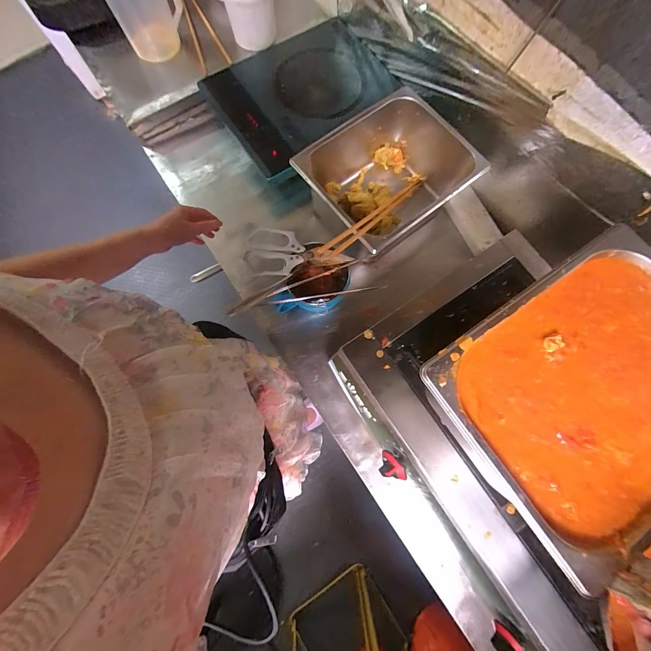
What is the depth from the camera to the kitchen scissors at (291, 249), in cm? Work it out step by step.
Opposite edges: (244, 255), (353, 260)
Actual size parallel to the image plane ≈ 22.5 cm
Size in pixels = √((353 − 244)² + (260 − 255)²) = 109 px
Focal length ≈ 300 px
Distance = focal length × actual size / size in pixels = 300 × 22.5 / 109 = 61.9 cm
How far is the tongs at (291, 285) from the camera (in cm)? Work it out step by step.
Opposite edges: (227, 313), (368, 257)
Actual size parallel to the image plane ≈ 30.6 cm
Size in pixels = √((368 − 227)² + (313 − 257)²) = 152 px
Distance = focal length × actual size / size in pixels = 300 × 30.6 / 152 = 60.4 cm
